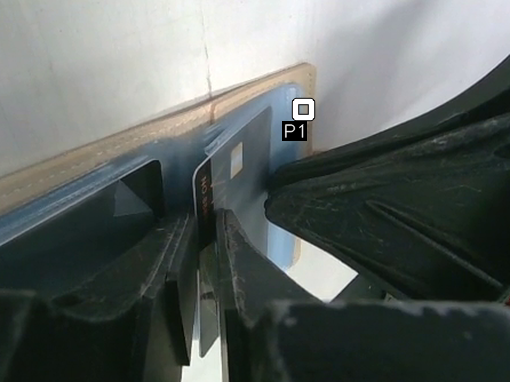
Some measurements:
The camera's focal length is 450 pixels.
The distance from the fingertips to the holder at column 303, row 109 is 6.6 centimetres.
